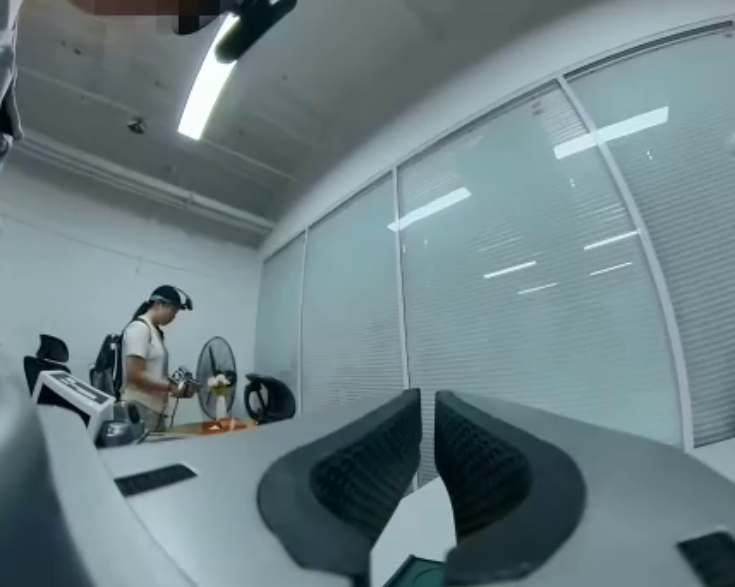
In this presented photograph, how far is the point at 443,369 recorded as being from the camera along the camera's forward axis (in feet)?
3.864

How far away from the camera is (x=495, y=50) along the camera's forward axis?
1.145m

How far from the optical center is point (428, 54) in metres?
1.639

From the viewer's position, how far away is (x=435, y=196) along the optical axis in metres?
1.366

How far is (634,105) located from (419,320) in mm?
1475

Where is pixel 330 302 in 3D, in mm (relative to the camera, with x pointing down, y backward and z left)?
(73, -2010, 281)

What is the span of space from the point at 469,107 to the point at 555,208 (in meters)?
0.912

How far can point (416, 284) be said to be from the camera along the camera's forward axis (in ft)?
4.541

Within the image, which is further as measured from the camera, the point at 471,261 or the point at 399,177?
the point at 399,177

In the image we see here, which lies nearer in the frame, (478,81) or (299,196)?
(478,81)

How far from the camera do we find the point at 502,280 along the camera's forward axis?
100.7 centimetres

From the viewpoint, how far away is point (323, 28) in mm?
1678

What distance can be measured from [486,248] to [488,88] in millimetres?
1055

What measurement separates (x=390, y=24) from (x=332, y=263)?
2184mm

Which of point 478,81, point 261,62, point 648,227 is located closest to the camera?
point 648,227

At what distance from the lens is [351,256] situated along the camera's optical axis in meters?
1.895

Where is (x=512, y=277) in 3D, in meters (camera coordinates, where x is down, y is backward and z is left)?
(-0.059, -0.971, -0.603)

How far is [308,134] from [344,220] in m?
1.628

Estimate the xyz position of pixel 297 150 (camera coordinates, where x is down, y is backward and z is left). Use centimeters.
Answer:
(-181.2, -308.5, 96.0)

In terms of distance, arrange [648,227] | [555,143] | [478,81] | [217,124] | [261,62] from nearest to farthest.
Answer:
[648,227], [555,143], [478,81], [261,62], [217,124]

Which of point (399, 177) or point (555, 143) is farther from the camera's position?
point (399, 177)

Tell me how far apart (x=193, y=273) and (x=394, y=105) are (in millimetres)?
2931

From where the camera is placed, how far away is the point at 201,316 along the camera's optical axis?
2.962 m
